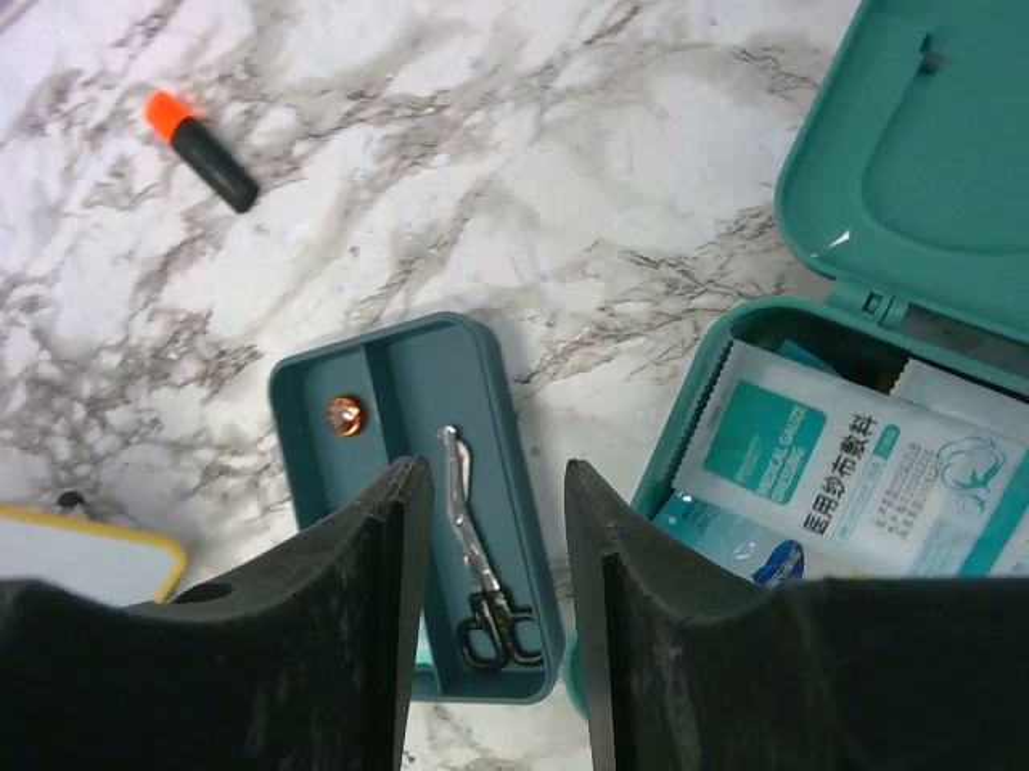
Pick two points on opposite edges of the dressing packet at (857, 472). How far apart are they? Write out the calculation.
True size ≈ 5.7 cm
Edges: (829, 554), (885, 395)
Size in pixels = √((885 − 829)² + (554 − 395)²) = 169 px
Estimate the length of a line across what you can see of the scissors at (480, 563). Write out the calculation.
True size ≈ 14.5 cm
Edges: (449, 425), (504, 666)
Size in pixels = √((504 − 449)² + (666 − 425)²) = 247 px
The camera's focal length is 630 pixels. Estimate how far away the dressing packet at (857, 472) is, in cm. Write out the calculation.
Depth = focal length × true size ÷ size in pixels = 630 × 5.7 ÷ 169 = 21.2 cm
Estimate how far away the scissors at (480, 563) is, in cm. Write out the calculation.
Depth = focal length × true size ÷ size in pixels = 630 × 14.5 ÷ 247 = 37.0 cm
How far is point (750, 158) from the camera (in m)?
0.289
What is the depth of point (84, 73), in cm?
47.7
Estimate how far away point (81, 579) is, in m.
0.428
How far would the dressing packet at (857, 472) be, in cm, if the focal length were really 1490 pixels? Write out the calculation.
Depth = focal length × true size ÷ size in pixels = 1490 × 5.7 ÷ 169 = 50.3 cm
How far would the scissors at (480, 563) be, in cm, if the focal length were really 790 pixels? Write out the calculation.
Depth = focal length × true size ÷ size in pixels = 790 × 14.5 ÷ 247 = 46.4 cm
